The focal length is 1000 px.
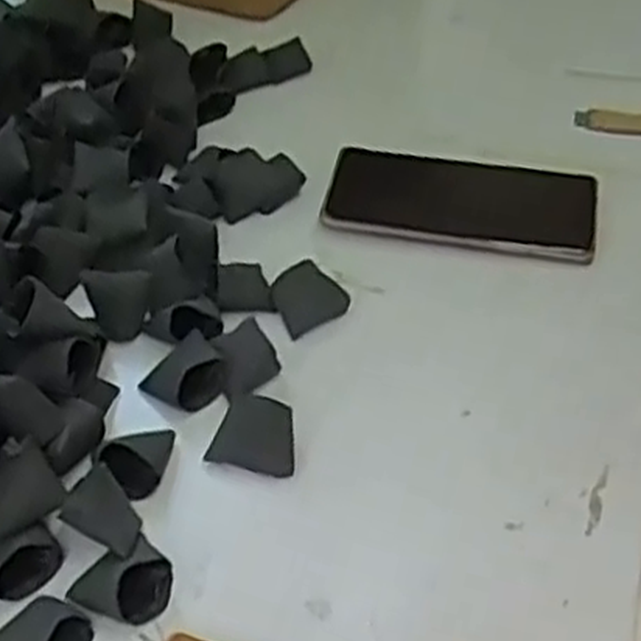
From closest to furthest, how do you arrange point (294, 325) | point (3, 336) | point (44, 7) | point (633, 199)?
point (3, 336) < point (294, 325) < point (633, 199) < point (44, 7)

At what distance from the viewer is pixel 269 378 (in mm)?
534

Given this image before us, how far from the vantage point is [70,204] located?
607 millimetres

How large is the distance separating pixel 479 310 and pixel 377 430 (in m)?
0.106

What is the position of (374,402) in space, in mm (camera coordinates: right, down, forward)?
(28, 43, 530)

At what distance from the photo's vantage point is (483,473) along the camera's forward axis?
502 mm

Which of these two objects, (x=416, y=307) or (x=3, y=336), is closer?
(x=3, y=336)

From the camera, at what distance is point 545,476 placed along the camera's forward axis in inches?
19.36

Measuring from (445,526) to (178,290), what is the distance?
199 millimetres

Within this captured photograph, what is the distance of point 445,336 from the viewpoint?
1.852ft

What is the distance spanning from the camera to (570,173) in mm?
650

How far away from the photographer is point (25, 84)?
2.442 ft

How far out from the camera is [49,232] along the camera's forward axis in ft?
1.917

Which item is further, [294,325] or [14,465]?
[294,325]

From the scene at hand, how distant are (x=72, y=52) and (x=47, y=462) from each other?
1.313ft

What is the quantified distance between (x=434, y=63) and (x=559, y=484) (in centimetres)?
40.4

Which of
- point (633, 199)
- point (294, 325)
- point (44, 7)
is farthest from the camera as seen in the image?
point (44, 7)

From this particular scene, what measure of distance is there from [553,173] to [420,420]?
0.215 meters

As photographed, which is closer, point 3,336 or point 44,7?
point 3,336

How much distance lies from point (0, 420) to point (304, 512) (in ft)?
0.512

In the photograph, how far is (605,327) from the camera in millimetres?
567

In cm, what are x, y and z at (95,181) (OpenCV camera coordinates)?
(-14.1, -8.7, 61.7)

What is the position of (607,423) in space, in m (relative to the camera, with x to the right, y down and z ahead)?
(0.142, 0.052, 0.516)
